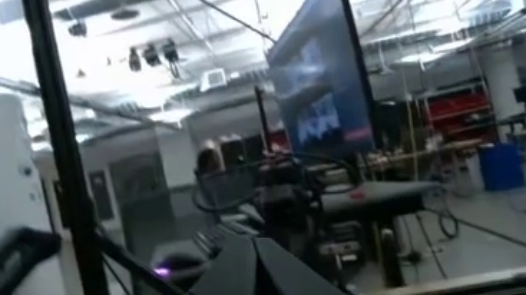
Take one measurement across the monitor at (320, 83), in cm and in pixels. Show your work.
Real size: about 42.8 cm
Endpoints: (301, 6), (339, 156)
Size in the image = sqrt((339 - 301)^2 + (156 - 6)^2) = 155 px
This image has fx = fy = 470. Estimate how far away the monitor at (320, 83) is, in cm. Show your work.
Depth = focal length * real size / size in the image = 470 * 42.8 / 155 = 129.8 cm
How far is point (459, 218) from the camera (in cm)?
500.2
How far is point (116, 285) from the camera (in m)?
0.859
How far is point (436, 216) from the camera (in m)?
5.095
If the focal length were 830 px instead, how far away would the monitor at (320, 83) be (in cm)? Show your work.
Depth = focal length * real size / size in the image = 830 * 42.8 / 155 = 229.2 cm
